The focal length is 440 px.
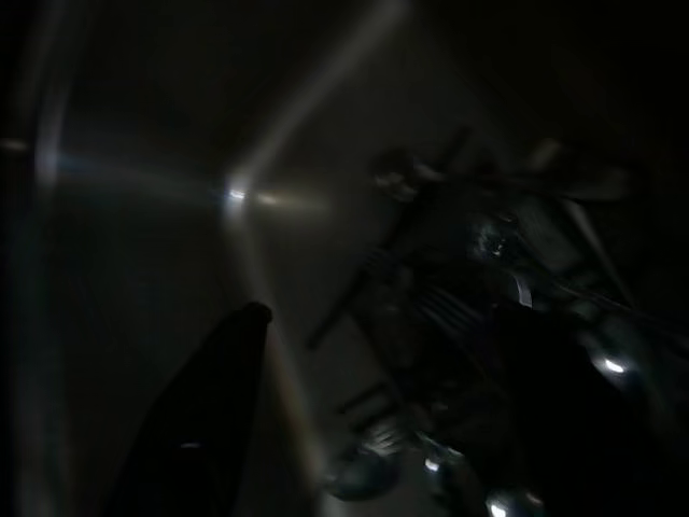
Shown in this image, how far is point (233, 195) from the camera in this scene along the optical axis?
0.457m

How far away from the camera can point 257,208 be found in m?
0.452

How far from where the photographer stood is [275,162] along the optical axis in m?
0.439

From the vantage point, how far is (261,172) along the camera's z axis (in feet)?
1.465
